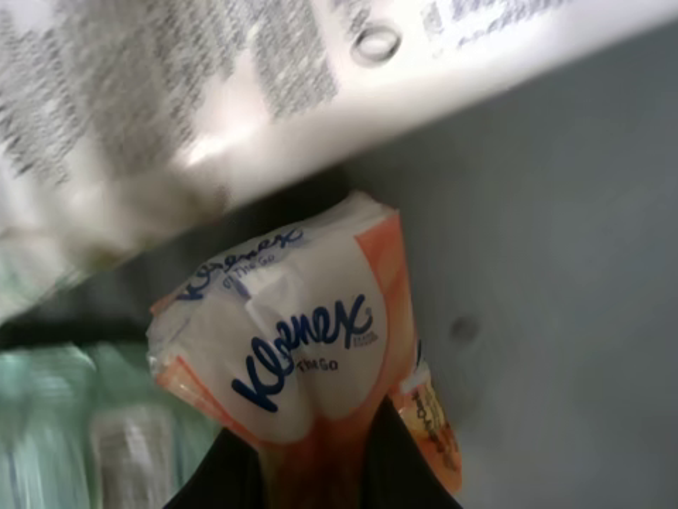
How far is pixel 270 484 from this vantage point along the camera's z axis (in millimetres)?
69

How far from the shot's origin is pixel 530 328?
11.8cm

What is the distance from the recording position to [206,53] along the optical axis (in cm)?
7.3

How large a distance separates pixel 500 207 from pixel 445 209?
1.3cm

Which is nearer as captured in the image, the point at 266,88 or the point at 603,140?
the point at 266,88

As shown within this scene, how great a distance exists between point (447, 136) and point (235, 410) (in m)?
0.07

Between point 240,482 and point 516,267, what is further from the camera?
point 516,267

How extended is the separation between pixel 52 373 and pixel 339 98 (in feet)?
0.27

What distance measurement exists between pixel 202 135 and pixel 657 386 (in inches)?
5.04

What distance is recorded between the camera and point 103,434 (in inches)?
3.58

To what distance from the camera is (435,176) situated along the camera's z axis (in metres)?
0.11

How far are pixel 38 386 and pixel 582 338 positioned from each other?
0.13 m

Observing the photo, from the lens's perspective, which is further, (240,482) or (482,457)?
(482,457)

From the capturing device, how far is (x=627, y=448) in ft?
0.42

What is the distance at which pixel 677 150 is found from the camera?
111mm

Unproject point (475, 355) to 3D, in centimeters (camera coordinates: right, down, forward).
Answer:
(3.4, 2.6, 11.9)

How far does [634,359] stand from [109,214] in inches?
5.08

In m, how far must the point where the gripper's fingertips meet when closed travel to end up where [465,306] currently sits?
0.05

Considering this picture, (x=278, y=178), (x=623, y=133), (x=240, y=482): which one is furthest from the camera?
(x=623, y=133)

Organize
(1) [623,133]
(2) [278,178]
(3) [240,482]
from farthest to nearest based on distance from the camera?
(1) [623,133]
(2) [278,178]
(3) [240,482]

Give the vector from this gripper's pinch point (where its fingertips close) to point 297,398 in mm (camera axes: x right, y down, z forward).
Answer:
(1, -12, -24)

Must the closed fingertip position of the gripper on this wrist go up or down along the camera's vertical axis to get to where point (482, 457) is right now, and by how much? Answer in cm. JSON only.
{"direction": "down", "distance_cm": 2.1}

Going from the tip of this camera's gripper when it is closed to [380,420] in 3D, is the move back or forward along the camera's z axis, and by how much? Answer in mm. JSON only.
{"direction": "back", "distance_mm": 22}

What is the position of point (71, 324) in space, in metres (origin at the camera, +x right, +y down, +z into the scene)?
(-0.067, 0.018, 0.110)

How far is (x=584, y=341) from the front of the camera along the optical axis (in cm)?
12.0

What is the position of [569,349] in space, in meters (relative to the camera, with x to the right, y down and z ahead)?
(0.058, 0.024, 0.120)

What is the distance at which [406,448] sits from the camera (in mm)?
66
